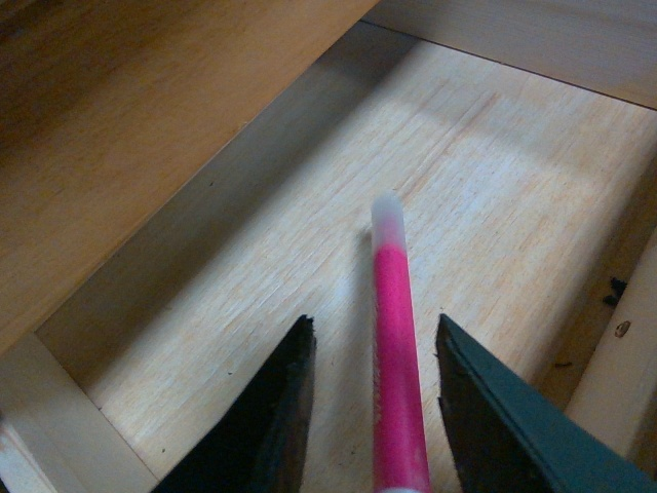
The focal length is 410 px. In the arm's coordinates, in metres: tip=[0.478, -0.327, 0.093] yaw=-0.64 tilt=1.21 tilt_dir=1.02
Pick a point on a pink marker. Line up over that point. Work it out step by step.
Pink marker: at (400, 446)
Where the gripper would land: (385, 382)
Gap right in the picture ≈ 0.003 m
Gap up in the picture ≈ -0.019 m
Picture right, in the arm's axes = (cos(yaw), sin(yaw)) = (cos(-0.64), sin(-0.64)) = (0.802, -0.597)
Picture up, in the arm's axes = (-sin(yaw), cos(yaw)) = (0.597, 0.802)
Move = gap right × picture right + gap up × picture up = 0.003 × (0.802, -0.597) + (-0.019) × (0.597, 0.802) = (-0.009, -0.017) m
New position = tip + move = (0.478, -0.327) + (-0.009, -0.017) = (0.469, -0.344) m
Distance to move = √((-0.009)² + (-0.017)²) = 0.019 m
Lined up before the move (within 0.02 m)? 0.019 < 0.02, so yes
